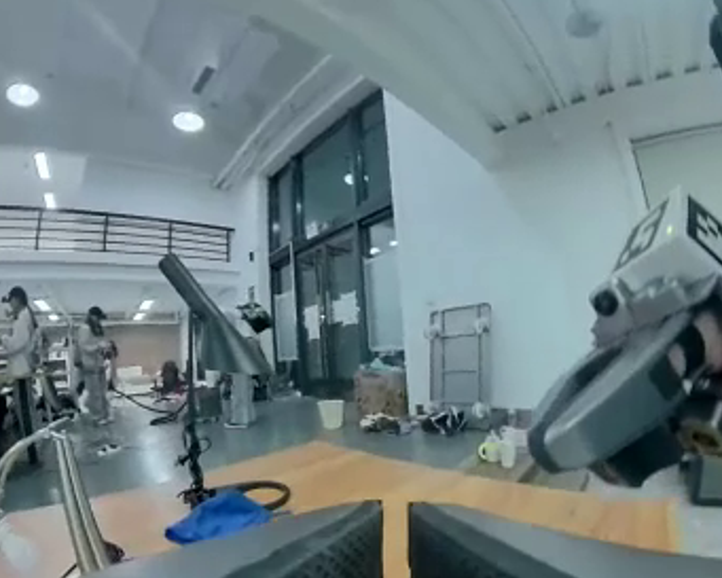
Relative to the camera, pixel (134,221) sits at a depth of 5.1 metres.
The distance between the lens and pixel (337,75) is 4.1 metres.
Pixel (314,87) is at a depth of 4.3 metres.
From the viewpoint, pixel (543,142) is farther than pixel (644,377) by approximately 2.3 metres.
